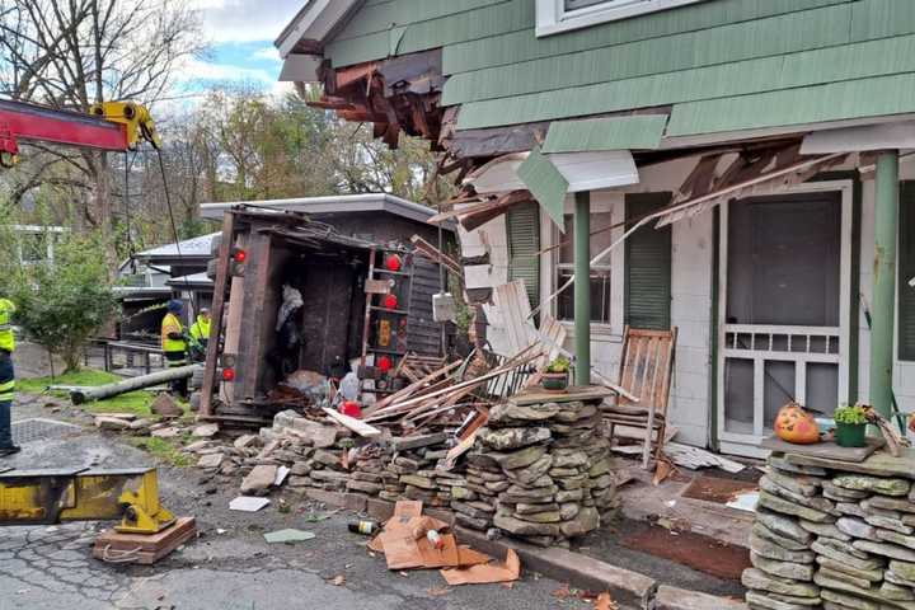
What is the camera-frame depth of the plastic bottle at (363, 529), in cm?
519.5
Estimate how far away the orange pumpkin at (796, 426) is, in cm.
373.8
